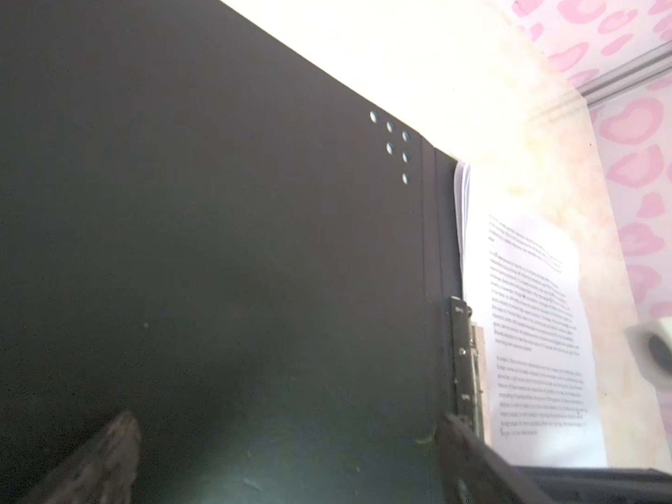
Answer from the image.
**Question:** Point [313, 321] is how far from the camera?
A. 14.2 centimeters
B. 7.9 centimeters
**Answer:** A

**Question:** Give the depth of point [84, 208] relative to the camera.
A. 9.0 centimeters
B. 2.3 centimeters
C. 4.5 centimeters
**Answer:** A

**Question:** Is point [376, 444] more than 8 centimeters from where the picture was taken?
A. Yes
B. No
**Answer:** A

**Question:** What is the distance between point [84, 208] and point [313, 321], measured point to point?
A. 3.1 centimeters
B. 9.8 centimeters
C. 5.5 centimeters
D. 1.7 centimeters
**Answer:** B

